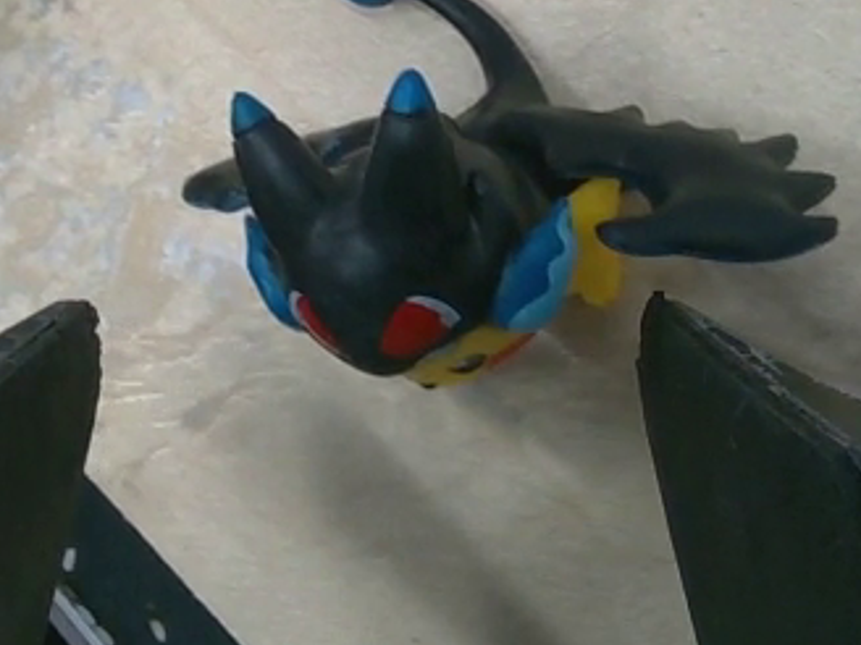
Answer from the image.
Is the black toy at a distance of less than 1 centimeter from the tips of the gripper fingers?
Nope
